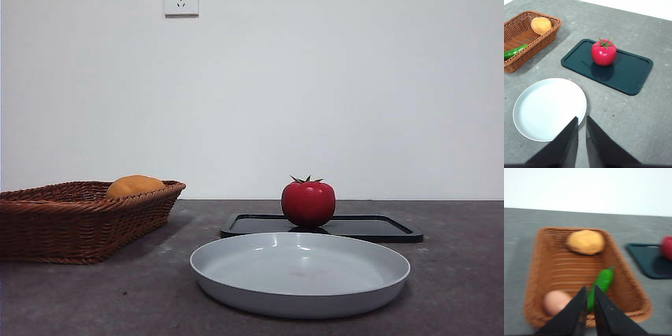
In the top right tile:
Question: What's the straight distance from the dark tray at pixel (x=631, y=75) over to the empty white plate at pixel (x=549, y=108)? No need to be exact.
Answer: Around 10 in.

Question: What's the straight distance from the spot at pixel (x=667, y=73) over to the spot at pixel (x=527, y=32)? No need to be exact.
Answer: Around 21 in.

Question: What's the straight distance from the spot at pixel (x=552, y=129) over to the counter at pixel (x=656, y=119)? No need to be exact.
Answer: Around 10 in.

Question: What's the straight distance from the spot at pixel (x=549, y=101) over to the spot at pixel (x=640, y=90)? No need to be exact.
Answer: Around 10 in.

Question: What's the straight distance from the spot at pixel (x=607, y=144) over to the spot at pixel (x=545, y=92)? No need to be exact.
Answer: Around 15 in.

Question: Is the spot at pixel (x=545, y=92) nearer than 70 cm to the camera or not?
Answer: Yes.

